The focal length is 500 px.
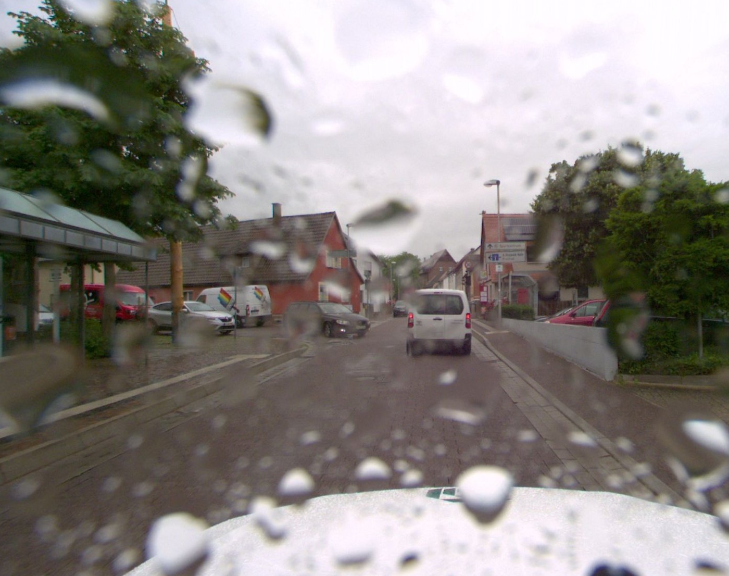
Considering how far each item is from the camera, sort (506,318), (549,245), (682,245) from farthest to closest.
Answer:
1. (549,245)
2. (506,318)
3. (682,245)

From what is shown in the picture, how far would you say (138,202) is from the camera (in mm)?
12519

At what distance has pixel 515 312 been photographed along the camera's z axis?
70.0ft

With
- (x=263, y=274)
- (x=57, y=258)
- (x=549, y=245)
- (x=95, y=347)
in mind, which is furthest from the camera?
(x=263, y=274)

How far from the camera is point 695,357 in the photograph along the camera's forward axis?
7.45m

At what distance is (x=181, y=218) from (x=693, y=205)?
10.8 m

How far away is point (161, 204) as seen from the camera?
1276 centimetres

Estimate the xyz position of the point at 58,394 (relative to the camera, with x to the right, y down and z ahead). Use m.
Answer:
(-4.37, 1.56, 8.44)

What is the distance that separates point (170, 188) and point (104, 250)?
3037 millimetres

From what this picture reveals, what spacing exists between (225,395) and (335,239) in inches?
1191

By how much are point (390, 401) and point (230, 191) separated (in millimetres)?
8209

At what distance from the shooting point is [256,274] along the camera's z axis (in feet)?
123

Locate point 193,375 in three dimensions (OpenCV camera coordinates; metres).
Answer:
(-3.03, 1.62, 10.13)

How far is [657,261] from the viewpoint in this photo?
7672 mm

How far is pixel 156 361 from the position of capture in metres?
12.6

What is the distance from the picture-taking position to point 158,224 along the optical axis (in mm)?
16040

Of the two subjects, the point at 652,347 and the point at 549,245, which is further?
the point at 549,245

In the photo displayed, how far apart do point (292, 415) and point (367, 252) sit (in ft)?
159

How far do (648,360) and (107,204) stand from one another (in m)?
13.2

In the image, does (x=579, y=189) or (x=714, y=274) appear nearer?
(x=714, y=274)

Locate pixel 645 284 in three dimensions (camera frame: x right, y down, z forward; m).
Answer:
(5.32, -0.08, 8.72)

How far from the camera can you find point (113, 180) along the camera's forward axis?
12.0 meters

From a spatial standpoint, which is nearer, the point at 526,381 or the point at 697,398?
the point at 697,398
